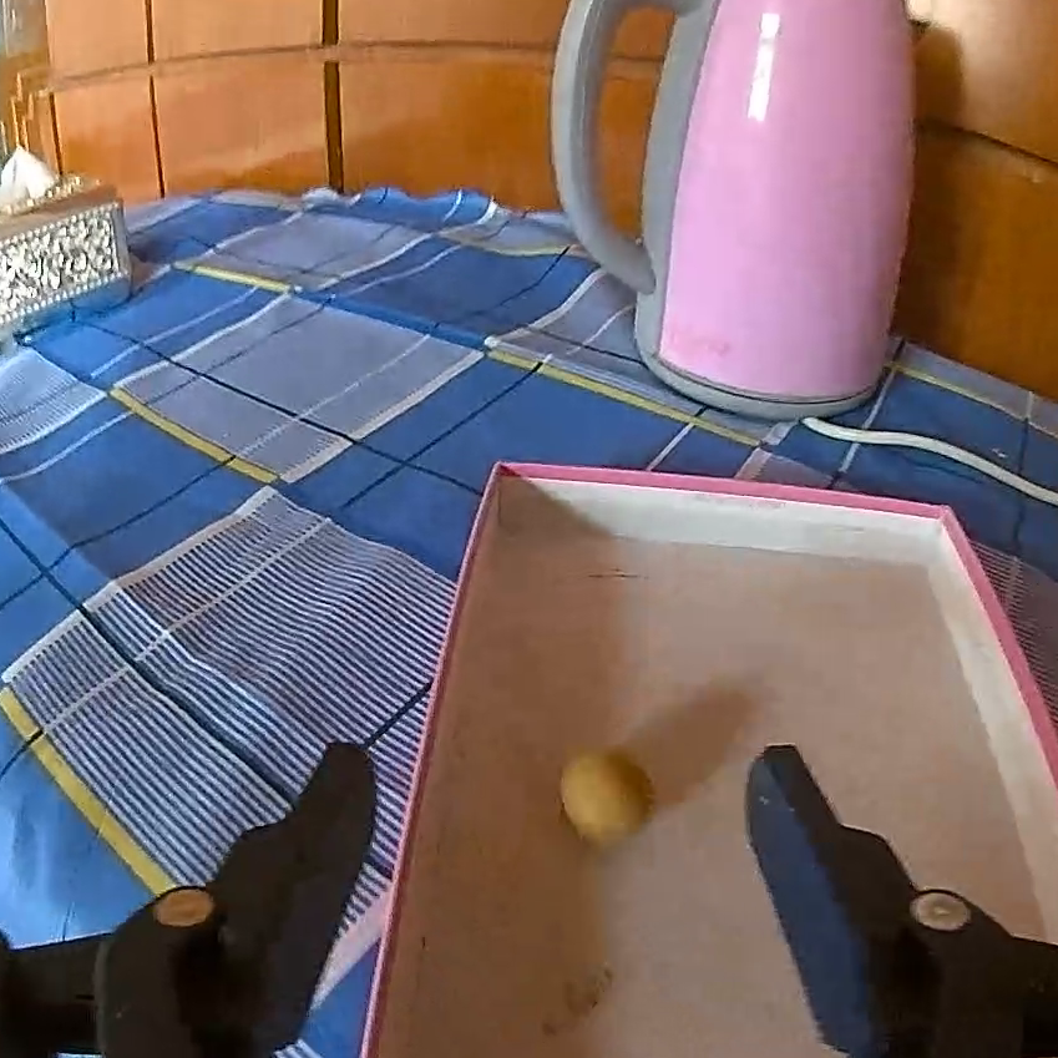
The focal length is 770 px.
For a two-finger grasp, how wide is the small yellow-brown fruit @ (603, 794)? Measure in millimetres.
about 26 millimetres

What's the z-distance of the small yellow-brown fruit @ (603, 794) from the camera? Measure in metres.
about 0.202 metres

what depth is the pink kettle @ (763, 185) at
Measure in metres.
about 0.323 metres

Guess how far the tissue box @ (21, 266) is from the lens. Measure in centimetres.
about 43.3 centimetres

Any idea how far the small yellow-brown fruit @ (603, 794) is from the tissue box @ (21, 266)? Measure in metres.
about 0.544 metres

